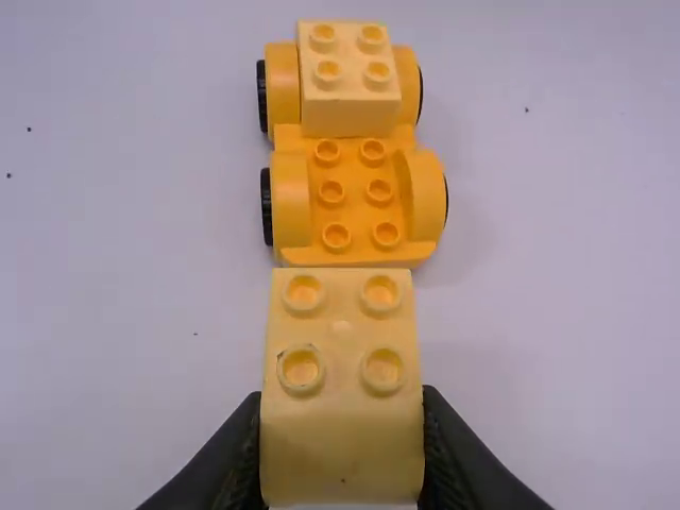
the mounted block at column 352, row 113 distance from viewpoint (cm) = 13.7
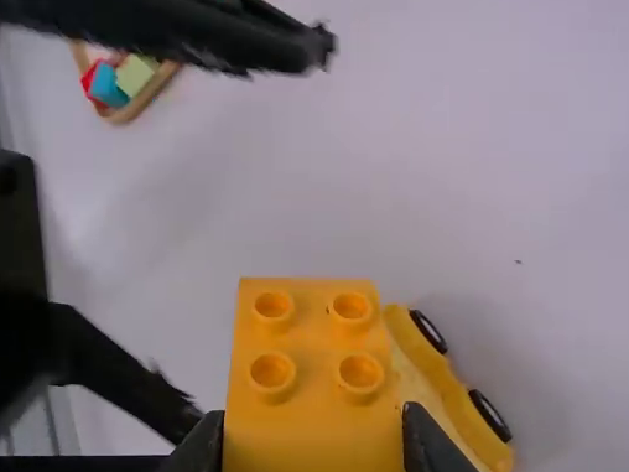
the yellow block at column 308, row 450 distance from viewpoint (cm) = 8.1
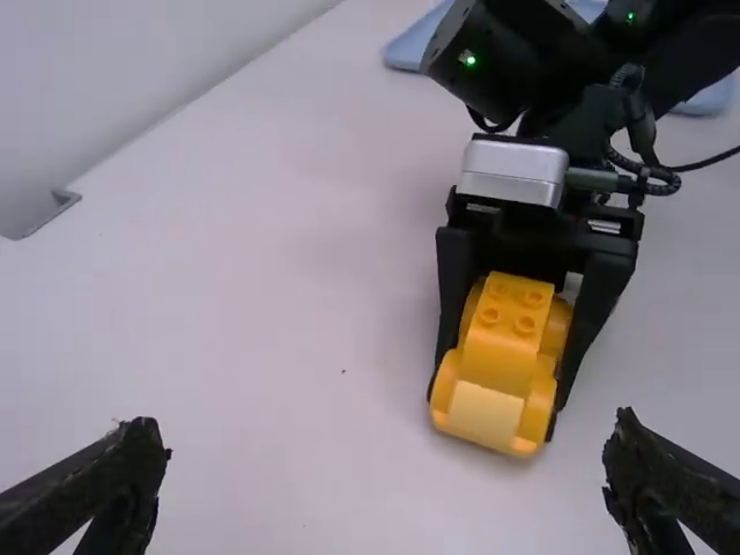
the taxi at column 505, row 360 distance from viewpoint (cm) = 20.3
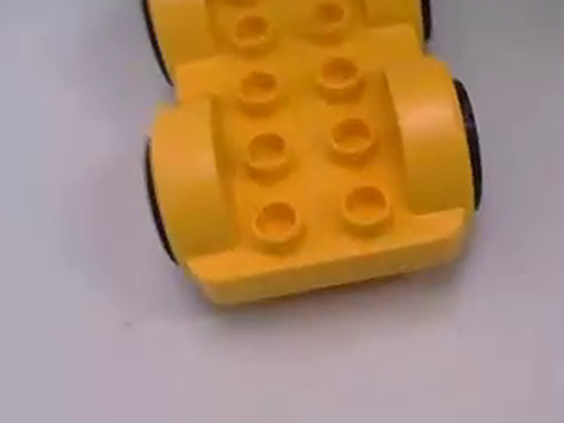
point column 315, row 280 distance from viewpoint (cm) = 13.4
